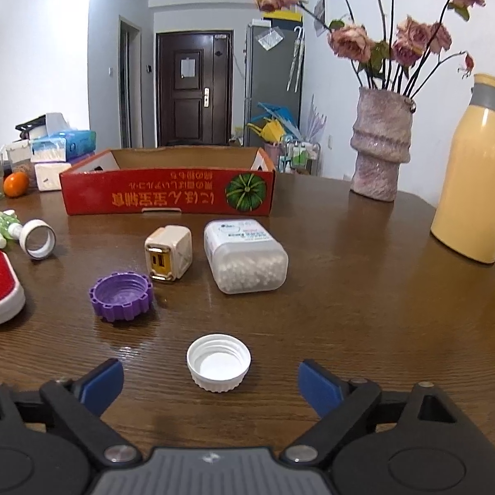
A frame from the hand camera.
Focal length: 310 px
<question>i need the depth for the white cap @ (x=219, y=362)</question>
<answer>About 200 mm</answer>
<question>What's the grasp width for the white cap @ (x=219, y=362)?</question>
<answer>About 43 mm</answer>
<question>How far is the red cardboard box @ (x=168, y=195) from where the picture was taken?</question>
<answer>About 433 mm</answer>
